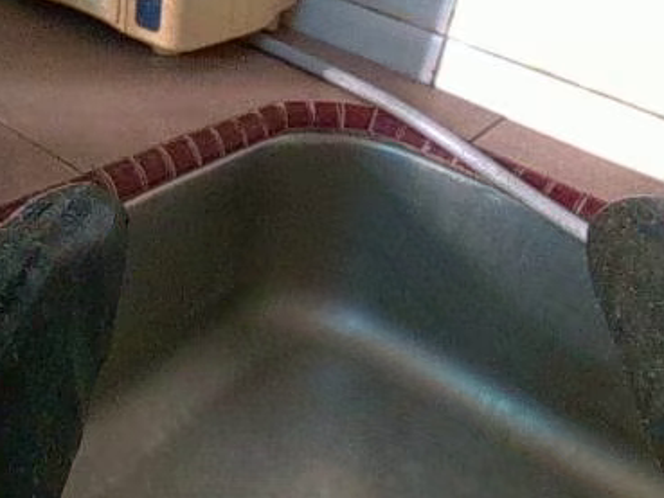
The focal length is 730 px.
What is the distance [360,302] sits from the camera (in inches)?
18.72

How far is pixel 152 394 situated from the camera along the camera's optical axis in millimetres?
404

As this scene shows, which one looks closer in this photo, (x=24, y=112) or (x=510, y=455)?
(x=24, y=112)

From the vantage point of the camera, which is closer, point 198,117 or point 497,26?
point 198,117

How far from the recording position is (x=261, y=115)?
40.7cm

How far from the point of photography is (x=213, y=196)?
384 mm

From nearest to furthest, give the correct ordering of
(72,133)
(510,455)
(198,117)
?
(72,133) < (198,117) < (510,455)

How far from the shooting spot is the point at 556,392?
1.428ft

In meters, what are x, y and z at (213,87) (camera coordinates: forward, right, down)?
(0.422, -0.072, -0.098)

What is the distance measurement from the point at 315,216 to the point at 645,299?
0.360m

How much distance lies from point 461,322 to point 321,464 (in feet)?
0.389

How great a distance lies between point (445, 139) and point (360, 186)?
2.29 inches

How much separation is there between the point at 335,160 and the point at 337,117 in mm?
27

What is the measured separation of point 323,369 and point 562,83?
235 mm

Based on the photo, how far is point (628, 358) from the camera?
0.315 ft

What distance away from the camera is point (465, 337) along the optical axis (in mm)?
453

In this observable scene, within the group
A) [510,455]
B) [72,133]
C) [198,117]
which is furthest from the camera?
[510,455]

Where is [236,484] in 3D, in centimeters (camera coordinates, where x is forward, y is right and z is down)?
(39.6, -5.2, 12.4)

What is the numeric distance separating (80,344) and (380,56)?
45.7cm

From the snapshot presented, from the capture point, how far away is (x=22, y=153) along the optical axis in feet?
1.054

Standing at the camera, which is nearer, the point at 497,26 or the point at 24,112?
the point at 24,112

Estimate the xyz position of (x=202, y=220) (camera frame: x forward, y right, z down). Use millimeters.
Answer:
(384, -70, -16)

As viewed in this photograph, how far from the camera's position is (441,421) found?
0.453 meters
